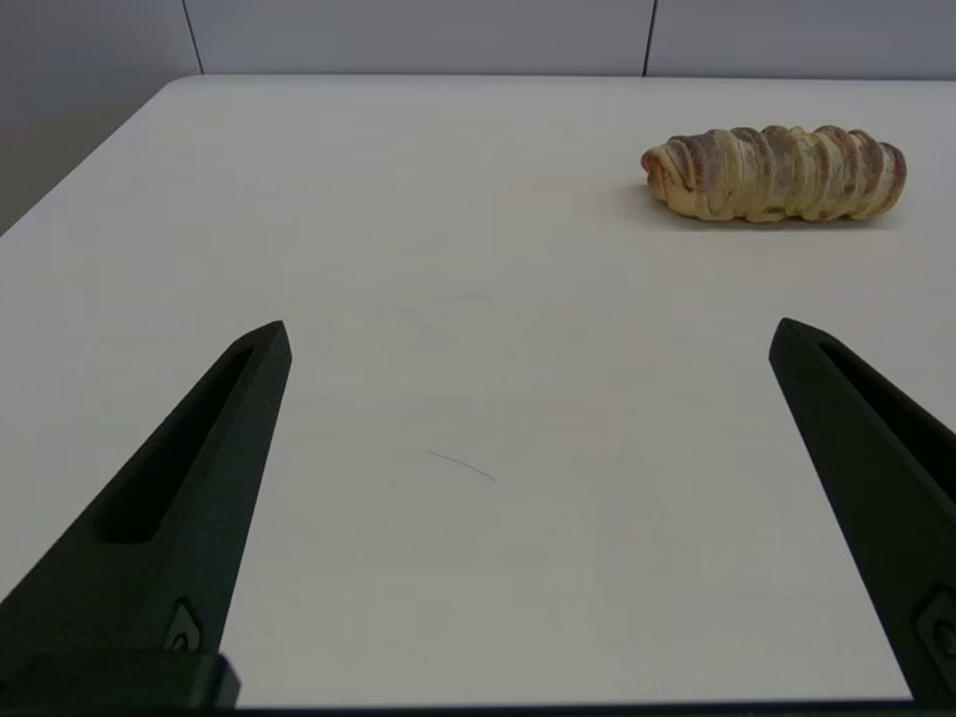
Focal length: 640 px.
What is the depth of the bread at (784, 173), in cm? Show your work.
True span ≈ 14.8 cm
Endpoints: (648, 176), (905, 171)
Span in the image = sqrt((905 - 648)^2 + (176 - 171)^2) = 257 px
Depth = focal length * true span / span in the image = 640 * 14.8 / 257 = 36.9 cm
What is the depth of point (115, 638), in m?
0.061
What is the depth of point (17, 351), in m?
0.301
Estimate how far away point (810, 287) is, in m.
0.341
